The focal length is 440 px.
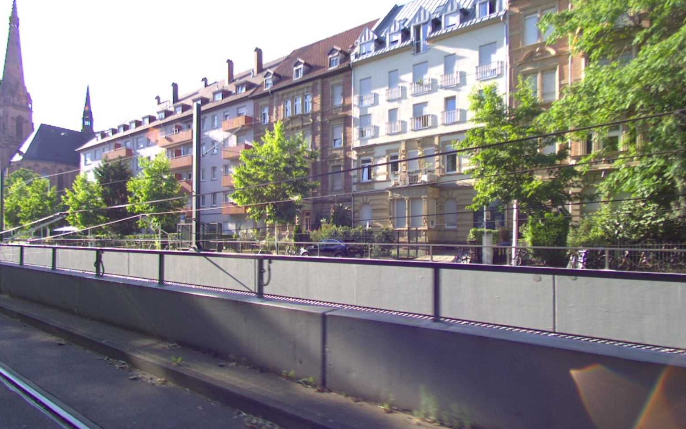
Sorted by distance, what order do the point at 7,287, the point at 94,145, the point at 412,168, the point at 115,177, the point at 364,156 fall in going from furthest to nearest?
the point at 94,145 → the point at 115,177 → the point at 364,156 → the point at 412,168 → the point at 7,287

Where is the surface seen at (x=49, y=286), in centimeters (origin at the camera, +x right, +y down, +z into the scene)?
(-545, 129, 785)

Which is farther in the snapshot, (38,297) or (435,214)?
(435,214)

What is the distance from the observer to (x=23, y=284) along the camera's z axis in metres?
8.77

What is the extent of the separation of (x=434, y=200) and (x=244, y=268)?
19.1 meters

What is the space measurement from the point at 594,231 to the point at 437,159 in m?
12.8

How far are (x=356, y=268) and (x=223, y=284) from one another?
21.5 feet

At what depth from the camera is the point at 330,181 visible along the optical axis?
38478 millimetres

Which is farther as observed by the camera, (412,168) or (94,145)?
(94,145)

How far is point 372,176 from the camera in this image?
35.8m

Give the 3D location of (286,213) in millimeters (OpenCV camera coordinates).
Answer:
(-3556, -63, 27770)

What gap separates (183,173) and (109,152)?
67.4 ft

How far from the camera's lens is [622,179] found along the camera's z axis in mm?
23932

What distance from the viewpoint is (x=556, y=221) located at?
72.0 ft

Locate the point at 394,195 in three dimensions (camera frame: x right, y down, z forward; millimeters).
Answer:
(3665, -1335, 32263)

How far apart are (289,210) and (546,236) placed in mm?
14212

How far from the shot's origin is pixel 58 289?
24.7 ft

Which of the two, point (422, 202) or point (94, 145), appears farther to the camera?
point (94, 145)

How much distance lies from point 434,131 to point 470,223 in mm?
6987

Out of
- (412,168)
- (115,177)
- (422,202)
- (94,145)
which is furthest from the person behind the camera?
(94,145)

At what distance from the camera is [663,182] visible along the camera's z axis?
69.5ft

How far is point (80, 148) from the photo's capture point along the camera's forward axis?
2811 inches

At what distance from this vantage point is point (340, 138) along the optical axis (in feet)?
125
